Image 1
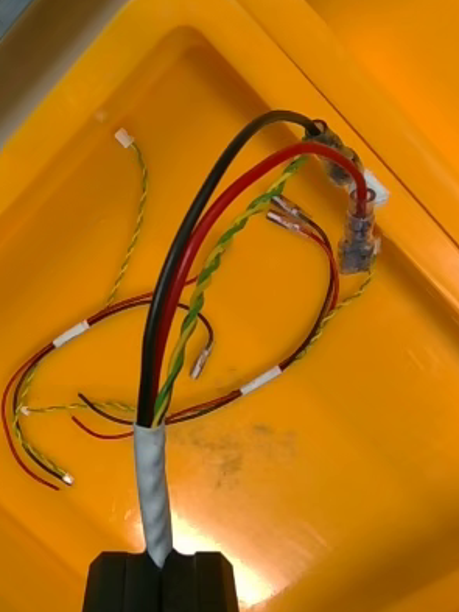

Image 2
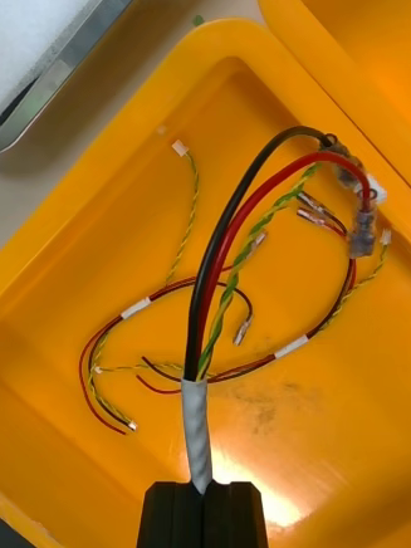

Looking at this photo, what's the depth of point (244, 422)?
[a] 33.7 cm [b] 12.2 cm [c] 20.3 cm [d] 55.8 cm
[a]
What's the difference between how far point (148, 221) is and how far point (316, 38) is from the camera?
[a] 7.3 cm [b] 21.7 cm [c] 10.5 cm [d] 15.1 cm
[c]
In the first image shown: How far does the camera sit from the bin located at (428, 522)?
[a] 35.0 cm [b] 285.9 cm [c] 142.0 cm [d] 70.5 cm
[a]
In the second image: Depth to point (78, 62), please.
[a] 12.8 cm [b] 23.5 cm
[b]
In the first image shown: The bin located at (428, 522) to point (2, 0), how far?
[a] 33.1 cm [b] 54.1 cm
[a]
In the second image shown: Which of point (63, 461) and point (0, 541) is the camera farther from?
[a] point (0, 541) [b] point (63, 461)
[a]
